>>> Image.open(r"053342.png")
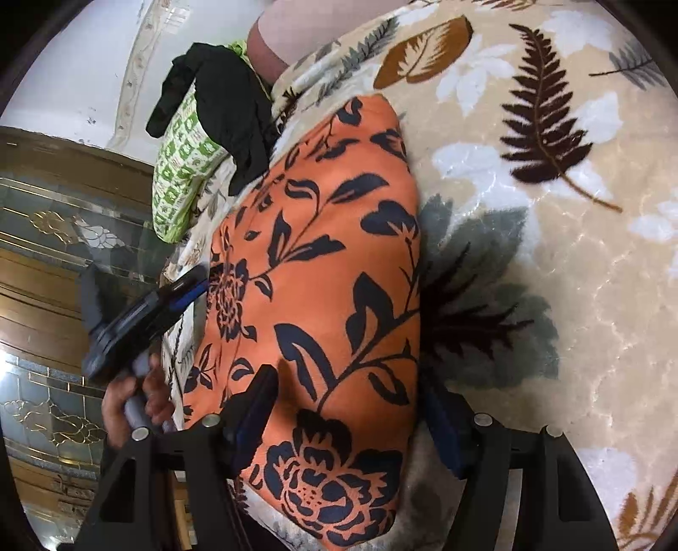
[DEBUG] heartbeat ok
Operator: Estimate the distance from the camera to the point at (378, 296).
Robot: 11.3 cm
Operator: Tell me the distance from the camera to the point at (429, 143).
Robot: 16.3 cm
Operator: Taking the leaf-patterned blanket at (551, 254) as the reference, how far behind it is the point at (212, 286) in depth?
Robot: 14.5 cm
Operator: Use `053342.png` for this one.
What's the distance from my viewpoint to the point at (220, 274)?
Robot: 23.0 cm
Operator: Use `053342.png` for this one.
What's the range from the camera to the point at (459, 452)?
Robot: 6.4 cm
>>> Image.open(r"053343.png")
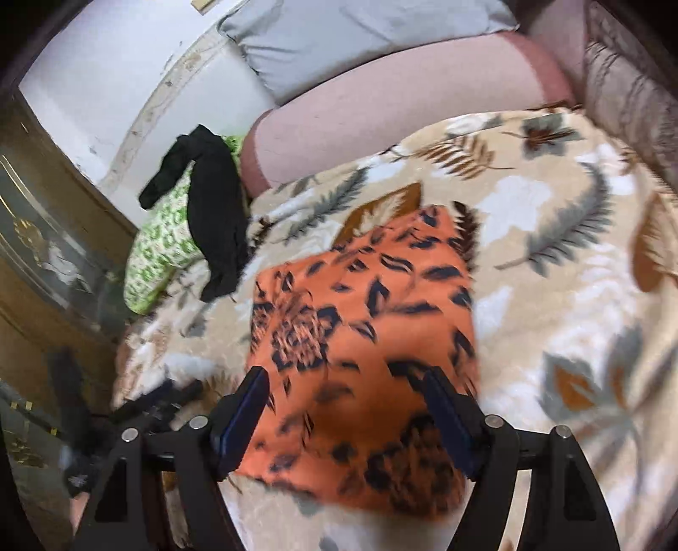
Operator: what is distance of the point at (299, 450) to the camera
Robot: 18.1 cm
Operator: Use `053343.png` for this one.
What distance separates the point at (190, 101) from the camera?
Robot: 58.8 cm
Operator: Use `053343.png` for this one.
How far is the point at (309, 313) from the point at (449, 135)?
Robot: 39.6 cm
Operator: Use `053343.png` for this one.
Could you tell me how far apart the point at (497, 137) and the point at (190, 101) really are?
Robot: 92.8 cm
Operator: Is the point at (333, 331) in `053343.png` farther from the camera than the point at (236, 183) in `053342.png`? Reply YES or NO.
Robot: NO
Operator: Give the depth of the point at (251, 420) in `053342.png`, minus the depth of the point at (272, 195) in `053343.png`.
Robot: -46.2 cm
